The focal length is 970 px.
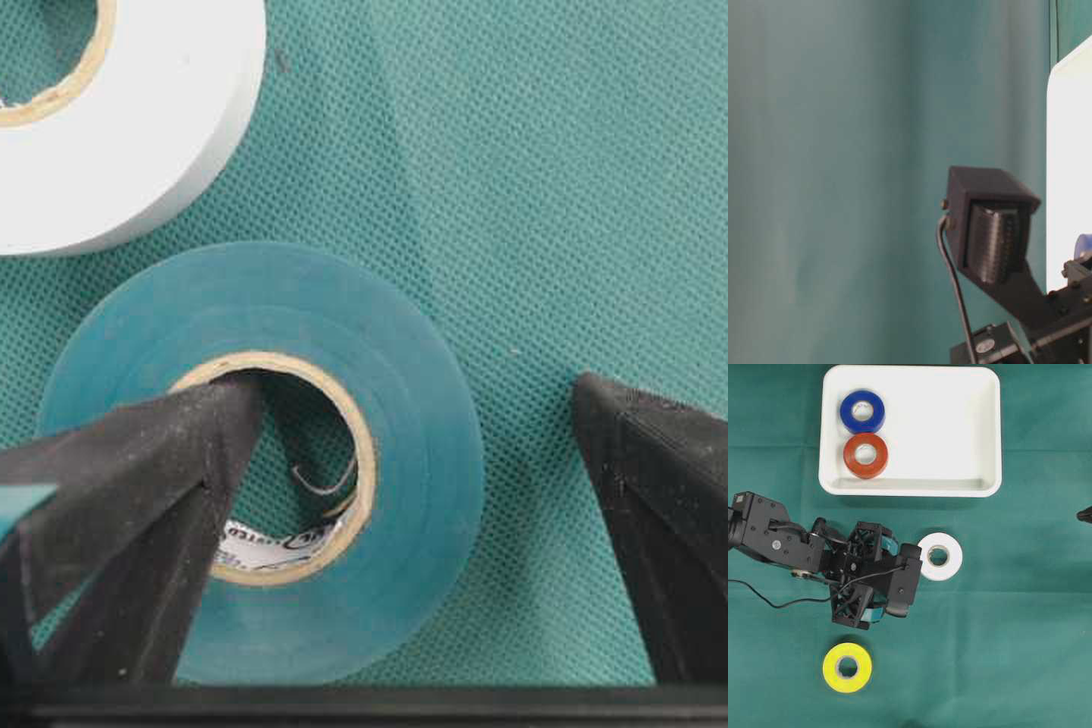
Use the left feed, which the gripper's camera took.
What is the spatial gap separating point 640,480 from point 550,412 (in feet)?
0.117

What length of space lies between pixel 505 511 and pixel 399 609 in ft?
0.087

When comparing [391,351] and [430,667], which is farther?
[430,667]

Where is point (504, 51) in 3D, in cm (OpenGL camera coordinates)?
(2.3, 5.1, -15.5)

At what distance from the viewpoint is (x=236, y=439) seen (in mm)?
155

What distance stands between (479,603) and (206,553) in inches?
1.95

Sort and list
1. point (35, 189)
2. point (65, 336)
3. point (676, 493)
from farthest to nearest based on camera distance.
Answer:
point (65, 336), point (35, 189), point (676, 493)

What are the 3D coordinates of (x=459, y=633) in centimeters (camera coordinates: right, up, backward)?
(1.7, -4.6, -16.6)

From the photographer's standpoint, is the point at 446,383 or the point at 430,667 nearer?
the point at 446,383

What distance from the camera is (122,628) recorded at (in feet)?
0.388

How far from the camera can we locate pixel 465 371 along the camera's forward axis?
0.527 feet

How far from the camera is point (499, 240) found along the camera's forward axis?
6.23 inches

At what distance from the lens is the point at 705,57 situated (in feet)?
0.505

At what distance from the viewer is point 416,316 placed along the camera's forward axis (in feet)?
0.469

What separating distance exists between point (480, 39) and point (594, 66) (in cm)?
1.9

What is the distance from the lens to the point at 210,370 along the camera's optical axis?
14.5 cm

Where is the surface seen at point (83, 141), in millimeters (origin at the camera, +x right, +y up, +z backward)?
(-40, 32, -140)

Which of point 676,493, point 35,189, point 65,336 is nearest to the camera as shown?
point 676,493

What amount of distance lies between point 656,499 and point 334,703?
6.3 cm

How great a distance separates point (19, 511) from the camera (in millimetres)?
84

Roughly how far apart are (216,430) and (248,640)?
0.034 metres

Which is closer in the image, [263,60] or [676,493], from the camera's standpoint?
[676,493]

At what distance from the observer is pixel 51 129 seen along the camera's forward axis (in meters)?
0.140
